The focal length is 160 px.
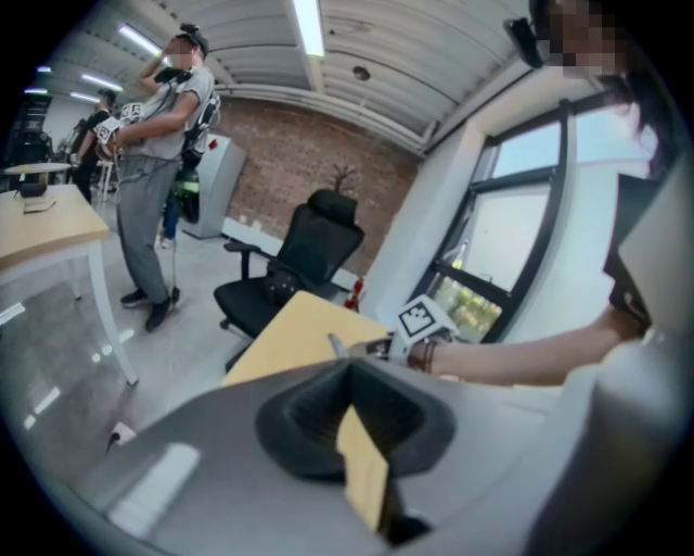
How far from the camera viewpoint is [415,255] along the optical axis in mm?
1457

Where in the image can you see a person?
[158,151]

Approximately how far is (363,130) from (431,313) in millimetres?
2937

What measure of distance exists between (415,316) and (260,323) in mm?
731

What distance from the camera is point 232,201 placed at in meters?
2.249

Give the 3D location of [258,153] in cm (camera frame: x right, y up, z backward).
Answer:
(-143.7, 198.7, -204.2)

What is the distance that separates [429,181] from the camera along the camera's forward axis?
1.599m

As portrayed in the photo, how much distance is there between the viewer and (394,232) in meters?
2.207

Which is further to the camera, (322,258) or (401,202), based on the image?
(401,202)

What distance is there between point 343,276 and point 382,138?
2.317 meters

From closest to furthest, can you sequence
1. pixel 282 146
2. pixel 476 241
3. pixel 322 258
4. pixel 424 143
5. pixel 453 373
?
pixel 453 373, pixel 322 258, pixel 476 241, pixel 424 143, pixel 282 146

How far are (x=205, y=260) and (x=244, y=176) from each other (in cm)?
152.4

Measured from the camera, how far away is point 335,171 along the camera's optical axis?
2.210 meters

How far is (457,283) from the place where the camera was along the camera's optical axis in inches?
53.28

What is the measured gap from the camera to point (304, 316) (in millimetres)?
437

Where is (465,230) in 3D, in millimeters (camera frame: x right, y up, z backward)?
(1133, 460, -1359)

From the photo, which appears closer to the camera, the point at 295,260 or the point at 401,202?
the point at 295,260

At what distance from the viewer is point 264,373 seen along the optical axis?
0.236 meters
